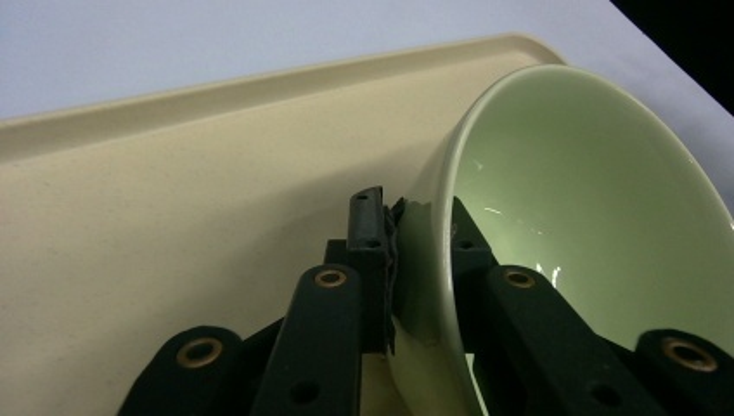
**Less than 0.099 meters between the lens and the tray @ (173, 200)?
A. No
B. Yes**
A. No

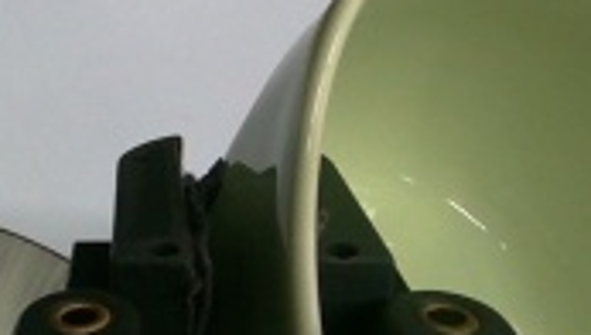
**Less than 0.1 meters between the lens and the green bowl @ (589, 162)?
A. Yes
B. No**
B. No

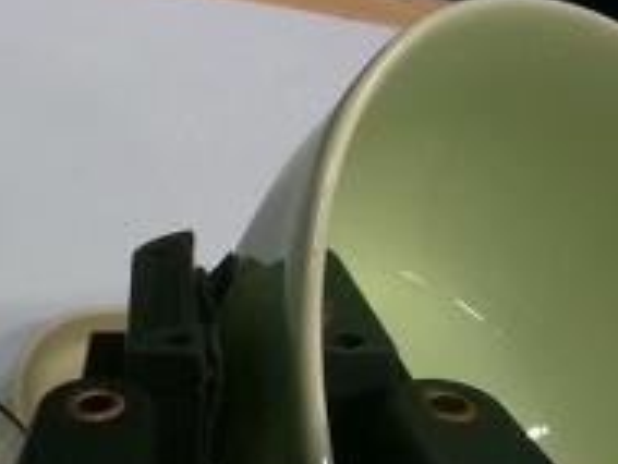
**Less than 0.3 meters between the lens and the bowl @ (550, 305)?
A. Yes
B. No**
A. Yes

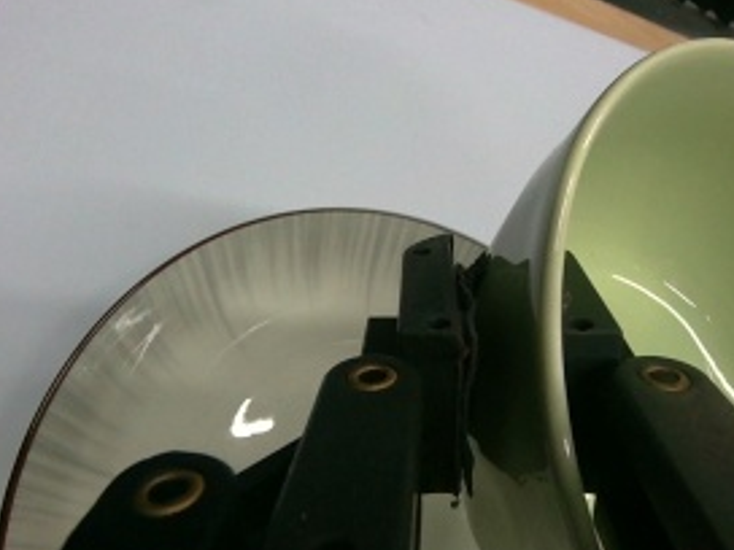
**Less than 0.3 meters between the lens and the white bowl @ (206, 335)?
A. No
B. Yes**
B. Yes

